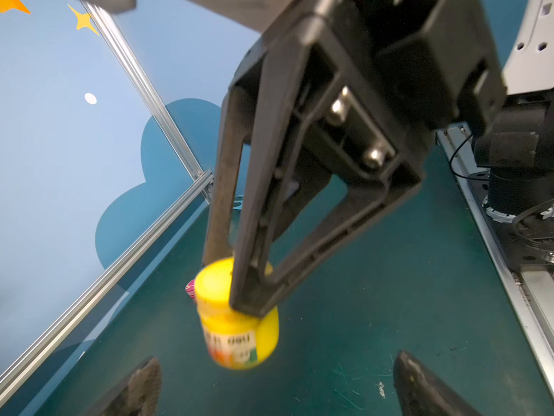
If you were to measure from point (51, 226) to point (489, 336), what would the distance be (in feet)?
2.328

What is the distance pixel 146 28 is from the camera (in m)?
0.604

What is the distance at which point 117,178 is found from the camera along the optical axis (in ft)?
1.916

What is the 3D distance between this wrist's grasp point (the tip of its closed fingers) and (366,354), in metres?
0.214

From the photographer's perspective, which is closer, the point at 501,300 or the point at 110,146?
the point at 501,300

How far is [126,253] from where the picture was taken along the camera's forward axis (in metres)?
0.538

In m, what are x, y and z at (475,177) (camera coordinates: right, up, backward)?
(0.325, 0.045, -0.390)

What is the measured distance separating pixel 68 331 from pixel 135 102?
53.3 cm

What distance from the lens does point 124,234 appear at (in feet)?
1.893

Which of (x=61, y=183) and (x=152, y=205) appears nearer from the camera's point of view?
(x=61, y=183)

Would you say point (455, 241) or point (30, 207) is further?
point (30, 207)

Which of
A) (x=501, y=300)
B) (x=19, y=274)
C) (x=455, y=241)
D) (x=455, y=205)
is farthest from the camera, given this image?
(x=19, y=274)

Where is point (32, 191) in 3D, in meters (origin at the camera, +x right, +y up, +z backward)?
(-0.467, 0.030, -0.443)

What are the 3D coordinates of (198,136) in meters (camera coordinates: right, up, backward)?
(-0.242, 0.199, -0.728)

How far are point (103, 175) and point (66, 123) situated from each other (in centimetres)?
11.5

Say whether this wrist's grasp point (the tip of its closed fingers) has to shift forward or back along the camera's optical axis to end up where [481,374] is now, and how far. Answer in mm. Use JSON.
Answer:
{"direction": "forward", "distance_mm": 114}

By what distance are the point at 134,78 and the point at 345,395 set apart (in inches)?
31.27

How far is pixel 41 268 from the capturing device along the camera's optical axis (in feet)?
1.434

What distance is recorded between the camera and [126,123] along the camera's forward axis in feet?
2.041

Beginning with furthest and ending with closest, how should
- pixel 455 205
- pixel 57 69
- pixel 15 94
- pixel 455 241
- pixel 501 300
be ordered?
pixel 57 69, pixel 15 94, pixel 455 205, pixel 455 241, pixel 501 300

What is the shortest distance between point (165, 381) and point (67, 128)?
0.521 metres

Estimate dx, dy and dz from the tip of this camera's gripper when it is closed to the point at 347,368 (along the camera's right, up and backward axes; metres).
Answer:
(0.079, -0.109, -0.157)

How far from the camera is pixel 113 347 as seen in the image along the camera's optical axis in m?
0.419

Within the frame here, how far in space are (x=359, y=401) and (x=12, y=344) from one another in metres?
0.578

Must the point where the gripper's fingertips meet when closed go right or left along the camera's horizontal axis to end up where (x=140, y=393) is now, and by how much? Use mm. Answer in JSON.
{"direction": "left", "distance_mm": 45}

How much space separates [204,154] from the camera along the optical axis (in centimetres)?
75.5

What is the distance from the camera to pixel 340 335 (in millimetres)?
280
